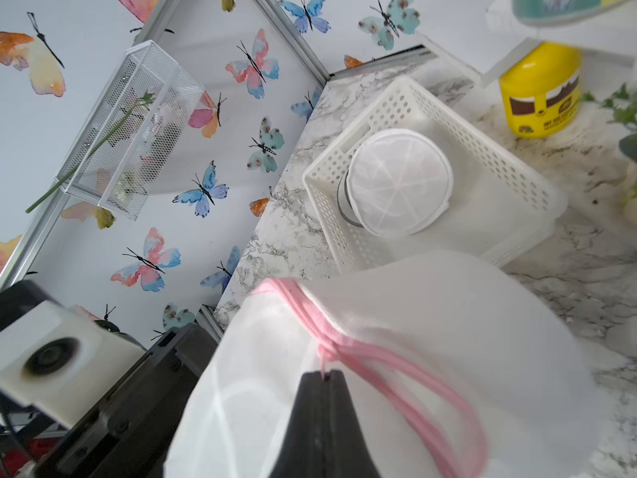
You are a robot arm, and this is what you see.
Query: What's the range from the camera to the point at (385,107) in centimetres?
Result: 49.4
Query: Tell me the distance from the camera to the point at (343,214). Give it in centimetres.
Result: 51.4
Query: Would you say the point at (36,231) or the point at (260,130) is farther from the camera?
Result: point at (260,130)
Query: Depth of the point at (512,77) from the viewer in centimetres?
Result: 29.3
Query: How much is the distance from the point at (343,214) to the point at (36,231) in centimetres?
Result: 57.5
